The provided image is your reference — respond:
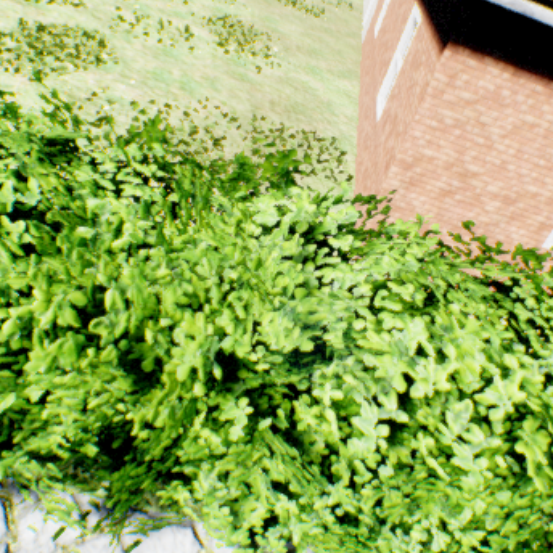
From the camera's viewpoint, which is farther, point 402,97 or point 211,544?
point 402,97

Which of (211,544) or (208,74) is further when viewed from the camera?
(208,74)

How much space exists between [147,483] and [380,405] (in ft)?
4.48

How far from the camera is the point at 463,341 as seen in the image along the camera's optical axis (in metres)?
2.25

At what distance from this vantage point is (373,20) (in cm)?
1291

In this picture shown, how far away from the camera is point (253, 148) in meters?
7.58

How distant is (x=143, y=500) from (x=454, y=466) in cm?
215

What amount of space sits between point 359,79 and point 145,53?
506 cm

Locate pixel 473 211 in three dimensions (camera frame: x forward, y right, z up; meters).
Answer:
(5.70, 2.29, 0.76)

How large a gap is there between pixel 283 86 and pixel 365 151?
3.28m

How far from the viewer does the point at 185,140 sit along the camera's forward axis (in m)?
7.21

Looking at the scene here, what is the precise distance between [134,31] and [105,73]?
89.9 inches

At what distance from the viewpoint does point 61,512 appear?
10.6 feet

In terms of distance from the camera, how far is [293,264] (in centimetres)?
243

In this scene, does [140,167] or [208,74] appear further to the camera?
[208,74]

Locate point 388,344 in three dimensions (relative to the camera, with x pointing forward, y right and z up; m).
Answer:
(2.17, 0.48, -0.28)

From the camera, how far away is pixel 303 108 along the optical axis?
9422mm

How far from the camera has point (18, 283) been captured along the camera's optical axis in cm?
211

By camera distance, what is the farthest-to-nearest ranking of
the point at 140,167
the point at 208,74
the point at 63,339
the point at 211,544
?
1. the point at 208,74
2. the point at 211,544
3. the point at 140,167
4. the point at 63,339

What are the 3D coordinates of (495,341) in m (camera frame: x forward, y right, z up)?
(2.47, 1.08, -0.31)

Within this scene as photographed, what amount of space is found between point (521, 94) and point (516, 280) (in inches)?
109

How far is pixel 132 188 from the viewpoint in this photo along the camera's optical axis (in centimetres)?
268

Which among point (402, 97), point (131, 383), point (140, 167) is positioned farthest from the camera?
point (402, 97)
